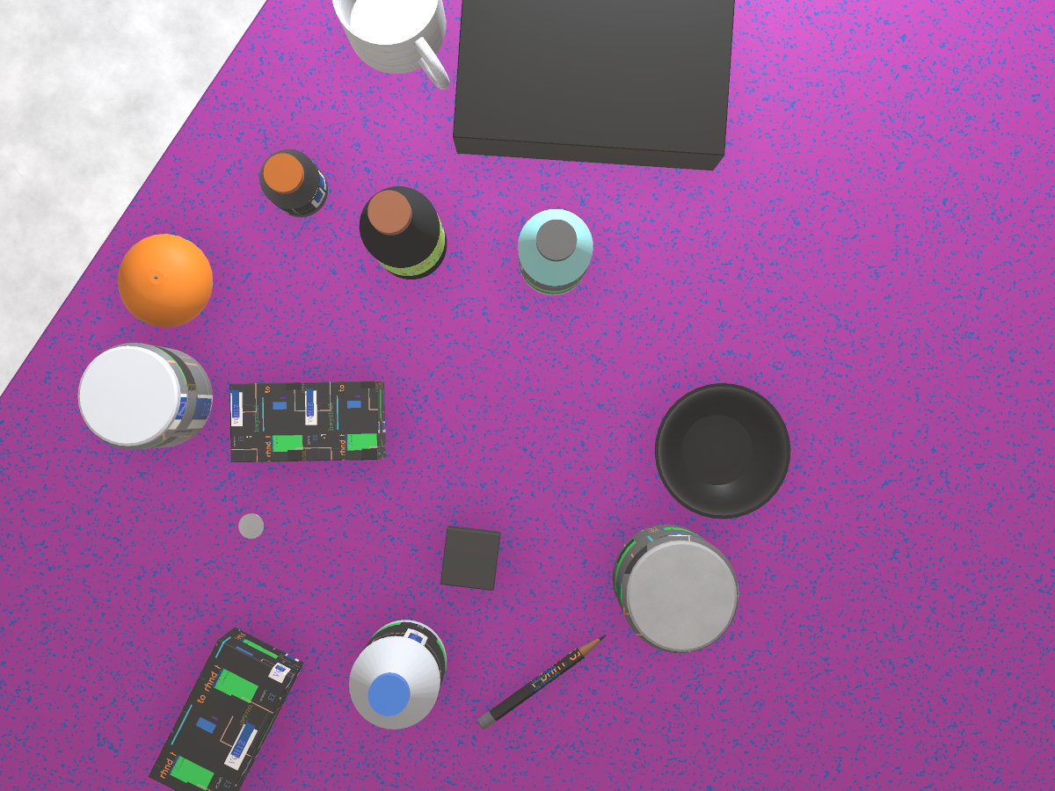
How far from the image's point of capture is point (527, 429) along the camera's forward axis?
1447 millimetres

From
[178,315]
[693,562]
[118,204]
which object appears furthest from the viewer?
[118,204]

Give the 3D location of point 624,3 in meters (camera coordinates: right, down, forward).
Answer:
(0.076, -0.308, 1.365)

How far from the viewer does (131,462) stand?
144.7 centimetres

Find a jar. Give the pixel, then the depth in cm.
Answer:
[675,588], 129.3 cm

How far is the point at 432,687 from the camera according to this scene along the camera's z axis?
1.314 m

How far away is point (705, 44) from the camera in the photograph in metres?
1.364

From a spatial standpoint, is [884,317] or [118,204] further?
[118,204]

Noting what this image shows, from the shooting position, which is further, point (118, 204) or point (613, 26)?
point (118, 204)

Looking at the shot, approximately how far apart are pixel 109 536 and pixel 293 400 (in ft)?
0.688

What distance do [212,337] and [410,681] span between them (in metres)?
0.352

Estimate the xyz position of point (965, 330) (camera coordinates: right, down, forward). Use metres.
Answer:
(0.365, -0.055, 1.448)

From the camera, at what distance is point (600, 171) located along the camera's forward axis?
1449 mm

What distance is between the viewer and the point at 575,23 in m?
1.364

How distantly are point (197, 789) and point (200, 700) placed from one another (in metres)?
0.070

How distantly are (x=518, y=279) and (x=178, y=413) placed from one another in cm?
30.7

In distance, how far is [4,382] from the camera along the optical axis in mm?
2148

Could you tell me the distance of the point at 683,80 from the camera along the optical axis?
1.364 m
